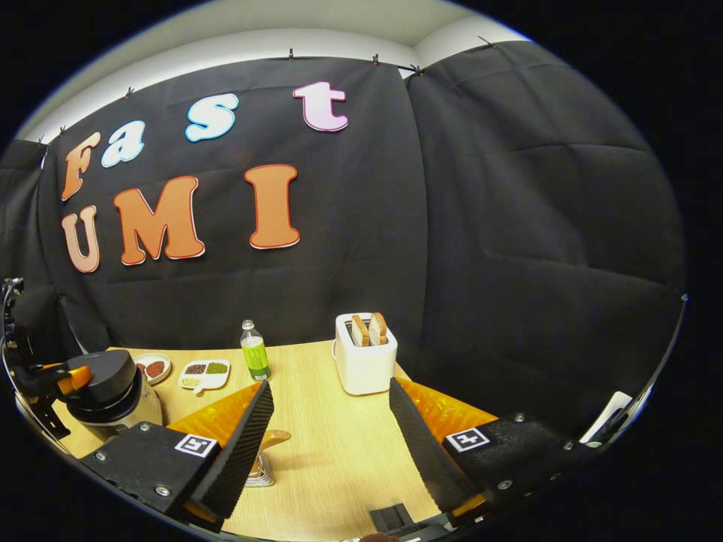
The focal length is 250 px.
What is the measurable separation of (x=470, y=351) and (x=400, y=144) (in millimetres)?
924

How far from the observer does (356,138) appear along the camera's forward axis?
0.772 metres

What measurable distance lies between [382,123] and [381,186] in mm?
312

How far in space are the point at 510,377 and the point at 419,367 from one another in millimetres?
487

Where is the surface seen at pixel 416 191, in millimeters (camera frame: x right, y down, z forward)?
(222, -351, 890)

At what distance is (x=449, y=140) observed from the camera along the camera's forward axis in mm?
760

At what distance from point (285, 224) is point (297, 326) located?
1.401 feet

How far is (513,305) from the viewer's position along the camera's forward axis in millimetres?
637

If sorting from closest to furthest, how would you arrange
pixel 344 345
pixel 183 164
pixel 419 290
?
1. pixel 344 345
2. pixel 183 164
3. pixel 419 290

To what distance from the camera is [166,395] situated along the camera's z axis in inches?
16.79

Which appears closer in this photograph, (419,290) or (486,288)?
(486,288)

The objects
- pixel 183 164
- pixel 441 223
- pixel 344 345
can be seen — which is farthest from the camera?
pixel 441 223

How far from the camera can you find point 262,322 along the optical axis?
0.817m

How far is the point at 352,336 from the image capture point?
574 millimetres

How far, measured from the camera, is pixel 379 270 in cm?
91.4

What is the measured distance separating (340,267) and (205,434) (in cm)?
80.4

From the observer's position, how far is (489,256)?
714 millimetres

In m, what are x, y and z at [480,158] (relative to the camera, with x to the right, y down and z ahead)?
(0.421, -0.430, 0.671)

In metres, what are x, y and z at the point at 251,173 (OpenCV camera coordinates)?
(-0.355, -0.376, 0.686)

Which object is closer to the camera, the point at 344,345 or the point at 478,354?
the point at 344,345

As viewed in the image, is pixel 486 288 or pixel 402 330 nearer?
pixel 486 288

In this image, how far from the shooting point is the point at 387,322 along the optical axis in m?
0.973

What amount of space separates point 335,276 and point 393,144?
0.625 metres
